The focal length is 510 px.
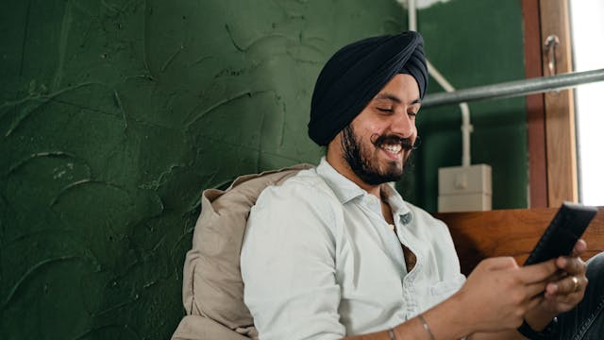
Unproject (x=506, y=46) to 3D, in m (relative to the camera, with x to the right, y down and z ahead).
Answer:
(0.76, -0.46, 1.89)

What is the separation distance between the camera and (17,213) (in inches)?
34.1

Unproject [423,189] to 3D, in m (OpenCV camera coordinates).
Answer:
(0.48, 0.08, 2.02)

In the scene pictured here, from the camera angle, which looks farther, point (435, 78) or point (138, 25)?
point (435, 78)

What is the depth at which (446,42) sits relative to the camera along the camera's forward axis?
204cm

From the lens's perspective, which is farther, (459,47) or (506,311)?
(459,47)

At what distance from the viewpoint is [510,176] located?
6.02ft

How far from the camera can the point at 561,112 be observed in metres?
1.74

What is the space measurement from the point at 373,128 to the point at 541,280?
52 centimetres

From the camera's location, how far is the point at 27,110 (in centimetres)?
89

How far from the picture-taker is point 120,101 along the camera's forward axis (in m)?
1.04

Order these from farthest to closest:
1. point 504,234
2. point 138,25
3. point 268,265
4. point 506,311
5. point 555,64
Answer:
point 555,64 → point 504,234 → point 138,25 → point 268,265 → point 506,311

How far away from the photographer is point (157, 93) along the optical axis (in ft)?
3.67

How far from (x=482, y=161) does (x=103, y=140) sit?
1.40 metres

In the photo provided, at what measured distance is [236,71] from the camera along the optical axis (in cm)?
132

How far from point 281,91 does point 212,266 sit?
25.4 inches

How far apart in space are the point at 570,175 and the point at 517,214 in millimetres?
466

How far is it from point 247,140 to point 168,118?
0.26 meters

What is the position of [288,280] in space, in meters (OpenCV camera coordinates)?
(-0.02, 0.19, 0.88)

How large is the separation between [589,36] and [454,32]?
473 mm

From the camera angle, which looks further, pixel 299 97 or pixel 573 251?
pixel 299 97

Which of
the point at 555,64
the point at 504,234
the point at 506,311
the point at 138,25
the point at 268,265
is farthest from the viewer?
the point at 555,64

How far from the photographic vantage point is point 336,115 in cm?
119
